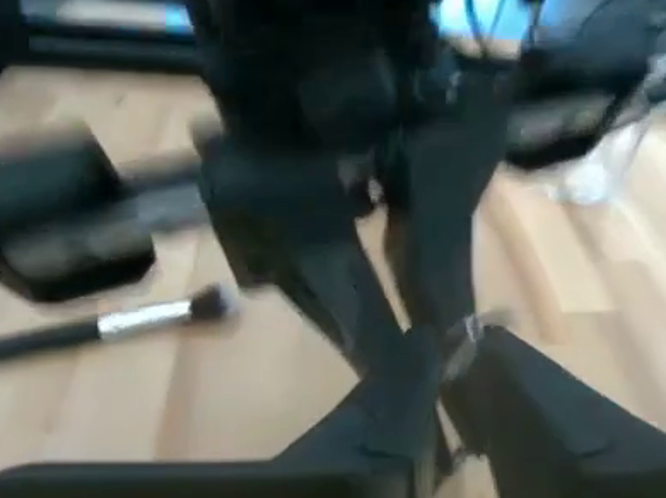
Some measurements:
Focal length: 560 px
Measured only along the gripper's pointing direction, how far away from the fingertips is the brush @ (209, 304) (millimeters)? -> About 186 millimeters
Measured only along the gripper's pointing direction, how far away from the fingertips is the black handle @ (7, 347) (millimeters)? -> About 145 millimeters
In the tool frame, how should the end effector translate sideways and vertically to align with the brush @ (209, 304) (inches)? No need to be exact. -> Left: 5 inches, down: 3 inches
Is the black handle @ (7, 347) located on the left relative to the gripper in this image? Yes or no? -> Yes
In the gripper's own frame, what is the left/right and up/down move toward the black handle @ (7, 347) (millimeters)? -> Left: 210 millimeters, down: 84 millimeters
